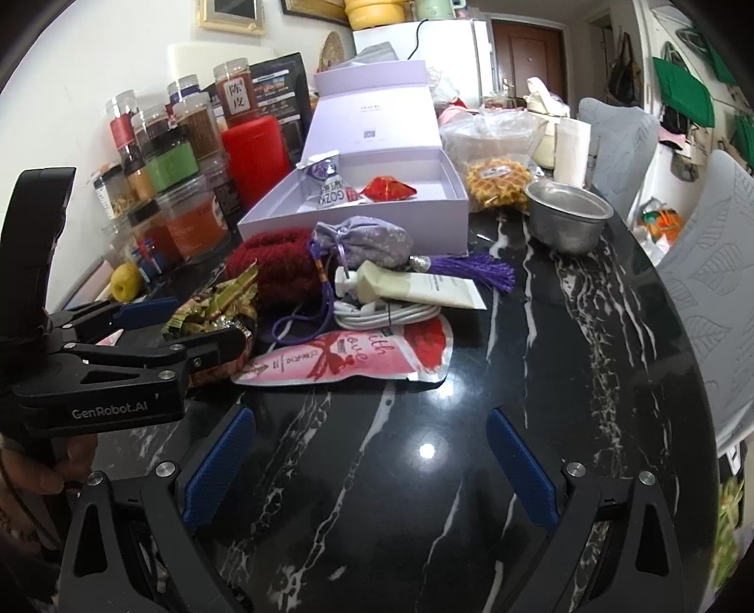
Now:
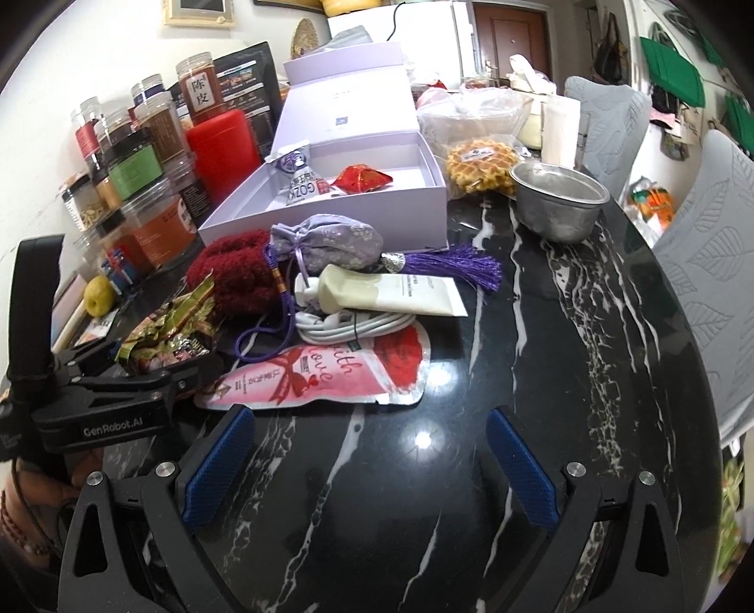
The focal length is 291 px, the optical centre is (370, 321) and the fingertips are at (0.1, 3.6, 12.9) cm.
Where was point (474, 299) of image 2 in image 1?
[490, 298]
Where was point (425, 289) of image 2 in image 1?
[450, 286]
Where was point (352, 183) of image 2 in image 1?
[380, 193]
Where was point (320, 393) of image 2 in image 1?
[356, 370]
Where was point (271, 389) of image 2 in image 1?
[308, 367]
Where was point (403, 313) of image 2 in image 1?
[431, 305]
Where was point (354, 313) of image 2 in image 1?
[388, 303]
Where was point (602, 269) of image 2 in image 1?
[605, 278]
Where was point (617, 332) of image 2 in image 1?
[617, 332]
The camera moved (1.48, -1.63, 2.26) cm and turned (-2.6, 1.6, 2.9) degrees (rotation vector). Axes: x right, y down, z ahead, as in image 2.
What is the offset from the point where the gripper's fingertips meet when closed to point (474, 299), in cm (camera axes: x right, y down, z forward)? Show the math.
Match in image 1: (490, 298)
Lens distortion: small
Corrected for the turn = (490, 298) rotated by (2.6, -1.6, -2.9) degrees = (480, 279)
Shift in y = 279 - 299 = -20 px
Pixels from centre = 279 - 321 = -42 px
Depth = (focal length × move down - pixels from centre × move ahead) / shift = (291 × (-1.63) - (-42) × 2.26) / (-20) = (-474.33 - (-94.92)) / (-20) = -379.41 / (-20) = 19.0 cm
Right of the camera ≈ 7.0 cm
Down from the camera ≈ -1.5 cm
Offset = (right, down, depth) - fingertips = (7.0, -1.5, 19.0) - (0.1, 3.6, 12.9) = (6.9, -5.1, 6.1) cm
Between the fingers? no
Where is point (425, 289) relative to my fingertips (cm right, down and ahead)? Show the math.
Match in image 1: (450, 286)
Lens distortion: small
Corrected for the turn = (450, 286) rotated by (2.6, -1.6, -2.9) degrees = (440, 269)
Shift in y = 269 - 289 = -20 px
Pixels from centre = 269 - 321 = -52 px
Depth = (focal length × move down - pixels from centre × move ahead) / shift = (291 × (-1.63) - (-52) × 2.26) / (-20) = (-474.33 - (-117.52)) / (-20) = -356.81 / (-20) = 17.8 cm
Right of the camera = (x - centre x) × depth / focal length = (425 - 370) × 17.8 / 291 = 3.4 cm
Down from the camera = (y - centre y) × depth / focal length = (289 - 321) × 17.8 / 291 = -2.0 cm
Offset = (right, down, depth) - fingertips = (3.4, -2.0, 17.8) - (0.1, 3.6, 12.9) = (3.3, -5.6, 4.9) cm
Between the fingers? no
